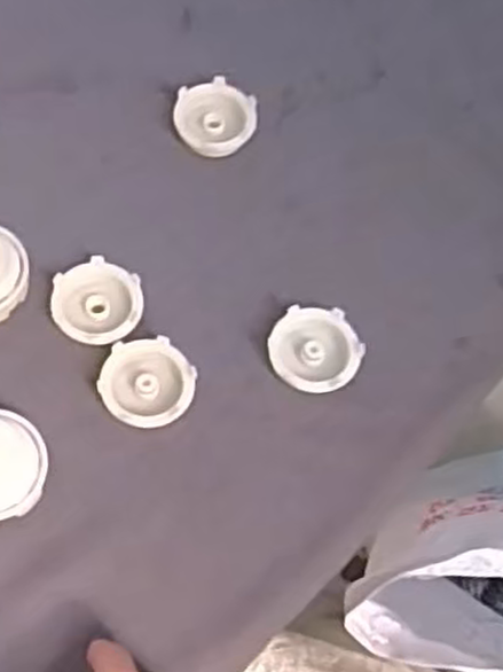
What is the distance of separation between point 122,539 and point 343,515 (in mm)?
123

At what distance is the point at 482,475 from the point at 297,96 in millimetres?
397

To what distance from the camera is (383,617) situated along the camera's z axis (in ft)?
1.886

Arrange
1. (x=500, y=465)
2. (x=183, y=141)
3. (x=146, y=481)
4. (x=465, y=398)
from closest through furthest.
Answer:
(x=146, y=481) → (x=465, y=398) → (x=183, y=141) → (x=500, y=465)

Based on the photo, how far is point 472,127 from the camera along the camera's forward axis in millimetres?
619

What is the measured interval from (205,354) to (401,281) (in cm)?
13.7

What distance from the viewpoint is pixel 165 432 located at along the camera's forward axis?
18.85 inches

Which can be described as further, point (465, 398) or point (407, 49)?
point (407, 49)

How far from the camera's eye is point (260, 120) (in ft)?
1.952

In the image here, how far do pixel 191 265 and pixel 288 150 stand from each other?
11.3 cm

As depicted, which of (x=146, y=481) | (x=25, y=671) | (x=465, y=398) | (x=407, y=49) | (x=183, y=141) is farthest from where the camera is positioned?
(x=407, y=49)

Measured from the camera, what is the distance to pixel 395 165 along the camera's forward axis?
0.598 meters

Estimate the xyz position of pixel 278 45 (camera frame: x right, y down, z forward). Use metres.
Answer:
(0.018, -0.199, 0.625)

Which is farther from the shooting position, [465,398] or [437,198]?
[437,198]

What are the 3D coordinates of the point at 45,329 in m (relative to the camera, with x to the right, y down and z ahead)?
(-0.121, -0.004, 0.505)

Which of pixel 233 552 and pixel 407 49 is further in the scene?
pixel 407 49

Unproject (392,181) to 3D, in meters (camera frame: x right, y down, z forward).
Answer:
(0.092, -0.100, 0.592)

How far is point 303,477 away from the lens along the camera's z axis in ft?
1.580

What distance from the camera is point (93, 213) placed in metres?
0.548

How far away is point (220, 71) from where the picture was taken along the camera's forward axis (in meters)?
0.609

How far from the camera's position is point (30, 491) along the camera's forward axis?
0.447 metres

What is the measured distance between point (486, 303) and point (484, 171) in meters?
0.101

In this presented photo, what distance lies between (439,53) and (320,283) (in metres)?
0.209
